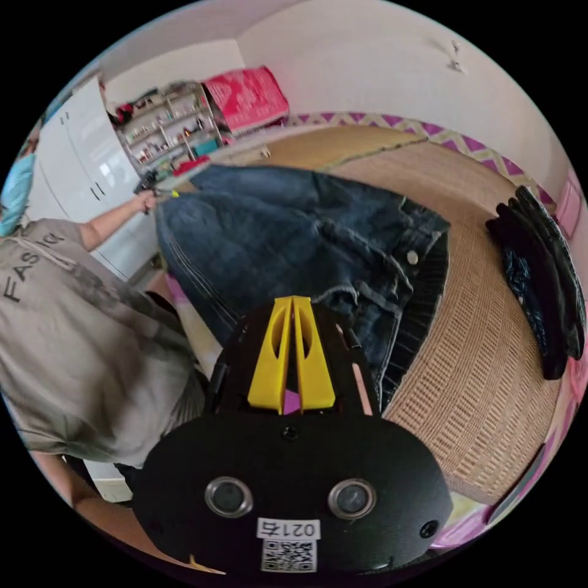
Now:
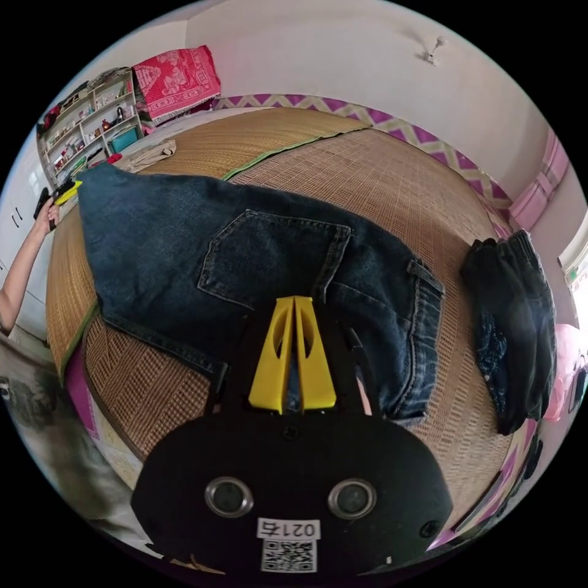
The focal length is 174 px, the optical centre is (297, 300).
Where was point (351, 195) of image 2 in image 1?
[400, 181]
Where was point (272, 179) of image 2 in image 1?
[344, 171]
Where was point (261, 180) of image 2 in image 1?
[337, 171]
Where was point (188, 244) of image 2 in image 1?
[289, 195]
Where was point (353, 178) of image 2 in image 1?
[404, 173]
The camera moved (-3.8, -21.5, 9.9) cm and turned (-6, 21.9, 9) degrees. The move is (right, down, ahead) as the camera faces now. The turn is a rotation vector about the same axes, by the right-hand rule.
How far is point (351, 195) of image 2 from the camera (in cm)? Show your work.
Match in image 1: (400, 181)
Lens distortion: too large to triangulate
Estimated depth: about 38.0 cm
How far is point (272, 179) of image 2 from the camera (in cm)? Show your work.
Match in image 1: (344, 171)
Lens distortion: too large to triangulate
Estimated depth: about 37.6 cm
